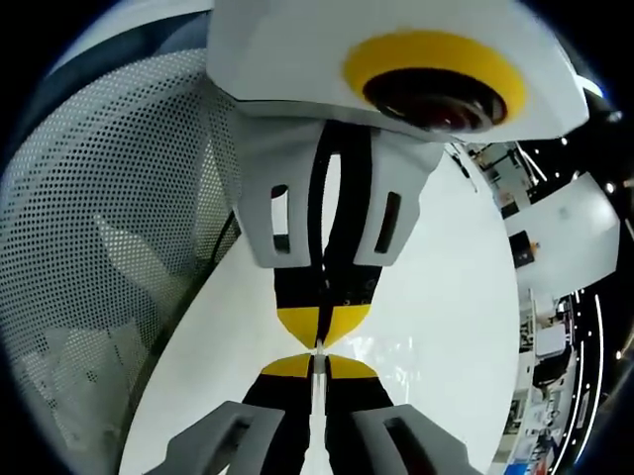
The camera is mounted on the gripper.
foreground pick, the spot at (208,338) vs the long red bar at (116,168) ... Not in frame
white table pixel ... (446,276)
more remote of the sheen at (391,349) and the spot at (301,204) ... The sheen at (391,349)
lens-to-spot at (425,258) distance ... 33cm
